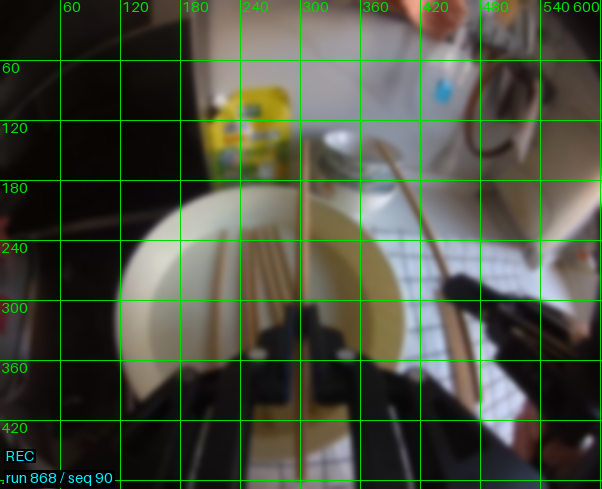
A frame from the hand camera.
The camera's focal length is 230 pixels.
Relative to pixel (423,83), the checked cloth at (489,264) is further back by 7.6 cm.
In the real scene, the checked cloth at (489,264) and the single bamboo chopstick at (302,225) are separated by 43.9 cm, point to point.
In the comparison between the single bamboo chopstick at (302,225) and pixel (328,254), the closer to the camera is the single bamboo chopstick at (302,225).
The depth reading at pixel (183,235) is 26.5 cm.
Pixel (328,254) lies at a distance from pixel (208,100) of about 28.1 cm.
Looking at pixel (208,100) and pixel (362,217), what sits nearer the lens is pixel (208,100).
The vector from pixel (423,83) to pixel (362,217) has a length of 27.8 cm.
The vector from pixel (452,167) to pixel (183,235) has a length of 54.2 cm.
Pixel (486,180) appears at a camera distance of 46.4 cm.
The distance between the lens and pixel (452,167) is 41.5 cm.
